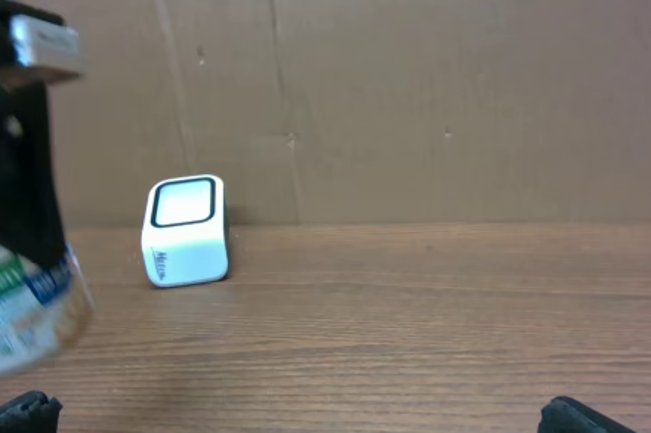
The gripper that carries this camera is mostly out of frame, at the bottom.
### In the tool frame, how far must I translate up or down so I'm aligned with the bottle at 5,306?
3.4 cm down.

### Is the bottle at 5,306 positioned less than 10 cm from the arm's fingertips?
No.

